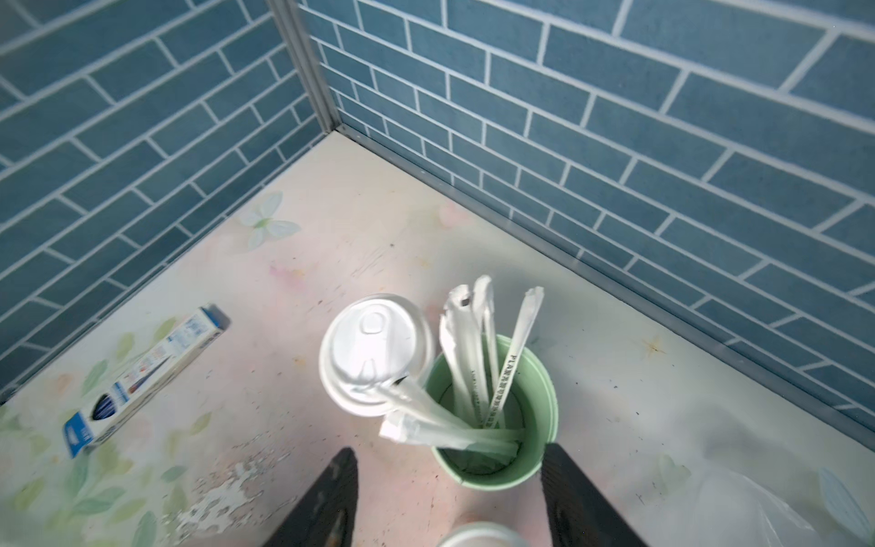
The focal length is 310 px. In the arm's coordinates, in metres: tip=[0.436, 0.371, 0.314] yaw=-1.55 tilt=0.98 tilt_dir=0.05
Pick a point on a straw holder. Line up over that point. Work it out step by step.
Straw holder: pixel (492, 426)
Spot straight below the gripper: (451, 467)
Gap right in the image ≈ 0.039 m
Gap up in the image ≈ 0.033 m
Image right, in the arm's axes = (cos(yaw), sin(yaw)) = (cos(-1.55), sin(-1.55)) = (0.021, -1.000)
Image up, in the arm's axes = (-sin(yaw), cos(yaw)) = (1.000, 0.021)
Move = gap right * image right + gap up * image up = 0.039 * (0.021, -1.000) + 0.033 * (1.000, 0.021) = (0.034, -0.038) m
Target = tip + move = (0.436, 0.371) + (0.034, -0.038) = (0.470, 0.333) m
Length of the move = sqrt(0.034^2 + (-0.038)^2) = 0.051 m
Lined up before the move (within 0.02 m)? 0.051 >= 0.02, so no
